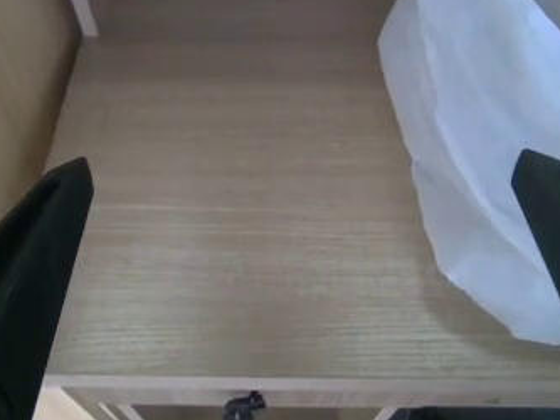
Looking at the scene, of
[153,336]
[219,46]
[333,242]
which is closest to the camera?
[153,336]

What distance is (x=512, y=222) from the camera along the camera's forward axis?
0.354 m

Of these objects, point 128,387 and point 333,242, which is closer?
point 128,387

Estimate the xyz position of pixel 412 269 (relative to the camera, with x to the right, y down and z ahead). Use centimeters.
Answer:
(9.2, 4.3, 40.5)

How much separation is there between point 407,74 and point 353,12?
0.518ft

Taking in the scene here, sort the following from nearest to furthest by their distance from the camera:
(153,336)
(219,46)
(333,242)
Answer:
(153,336) → (333,242) → (219,46)

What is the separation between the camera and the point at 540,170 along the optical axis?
0.122 m

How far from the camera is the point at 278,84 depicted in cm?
49.9

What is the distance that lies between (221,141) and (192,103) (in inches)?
1.98

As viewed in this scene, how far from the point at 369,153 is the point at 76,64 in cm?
27.7

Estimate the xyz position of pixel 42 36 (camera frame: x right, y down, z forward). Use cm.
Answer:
(-20.6, -15.0, 46.6)

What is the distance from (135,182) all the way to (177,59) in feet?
0.463

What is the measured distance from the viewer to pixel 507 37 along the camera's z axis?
349 millimetres

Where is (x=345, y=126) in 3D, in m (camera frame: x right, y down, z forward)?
(0.053, -0.070, 0.475)

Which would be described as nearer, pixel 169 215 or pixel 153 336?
pixel 153 336

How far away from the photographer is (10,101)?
1.403ft

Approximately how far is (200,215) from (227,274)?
0.053m

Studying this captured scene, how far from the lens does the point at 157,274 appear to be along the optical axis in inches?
15.43

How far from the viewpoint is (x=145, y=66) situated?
503 millimetres

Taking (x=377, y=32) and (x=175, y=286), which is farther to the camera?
(x=377, y=32)

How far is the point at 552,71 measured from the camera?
1.103ft

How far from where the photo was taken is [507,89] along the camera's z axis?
35.4cm

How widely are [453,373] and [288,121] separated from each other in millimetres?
234
